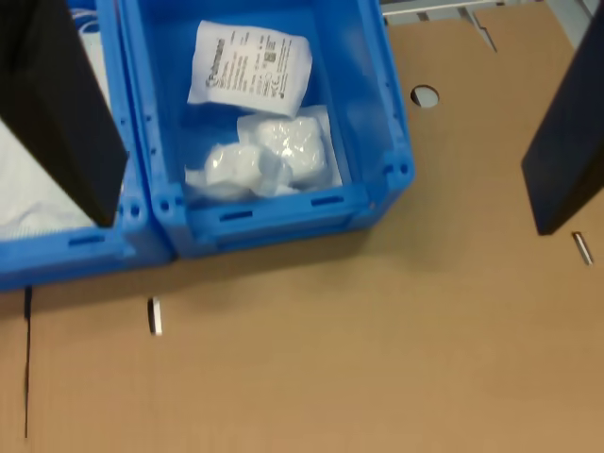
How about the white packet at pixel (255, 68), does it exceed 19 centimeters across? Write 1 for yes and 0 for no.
0
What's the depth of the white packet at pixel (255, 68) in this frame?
42.4 centimeters
